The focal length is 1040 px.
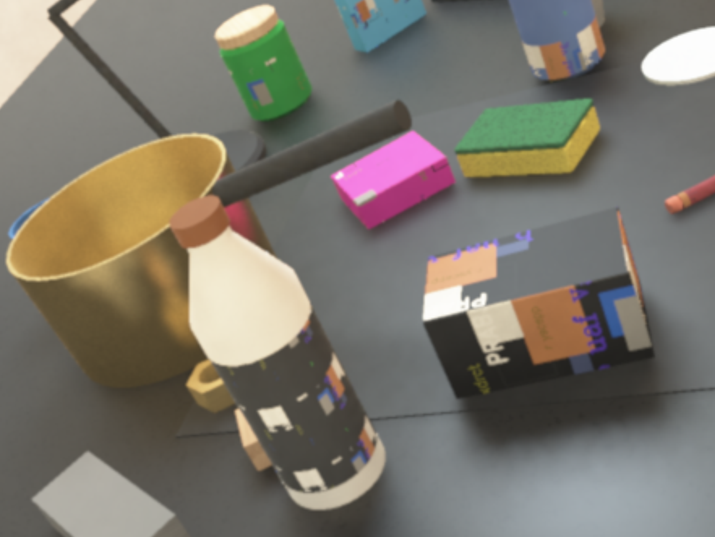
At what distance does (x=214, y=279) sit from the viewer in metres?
0.551

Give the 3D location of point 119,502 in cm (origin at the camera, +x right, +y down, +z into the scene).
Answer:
(-15.5, 15.2, 65.9)

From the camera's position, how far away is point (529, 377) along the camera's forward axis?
2.111 ft

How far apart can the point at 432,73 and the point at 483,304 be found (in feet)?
1.721

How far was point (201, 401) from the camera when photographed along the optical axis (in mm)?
752

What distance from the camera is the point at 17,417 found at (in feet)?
2.797

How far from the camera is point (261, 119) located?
1.160m

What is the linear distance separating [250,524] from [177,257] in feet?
0.730

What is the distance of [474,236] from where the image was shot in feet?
2.653

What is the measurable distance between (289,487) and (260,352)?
0.112 m

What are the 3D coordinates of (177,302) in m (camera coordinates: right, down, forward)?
(-0.137, 0.026, 0.780)

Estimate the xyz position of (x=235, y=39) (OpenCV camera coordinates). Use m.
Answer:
(-0.130, -0.243, 1.108)

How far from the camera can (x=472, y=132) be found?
0.884 meters

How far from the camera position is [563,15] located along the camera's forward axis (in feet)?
3.025

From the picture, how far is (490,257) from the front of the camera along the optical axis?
0.657 meters
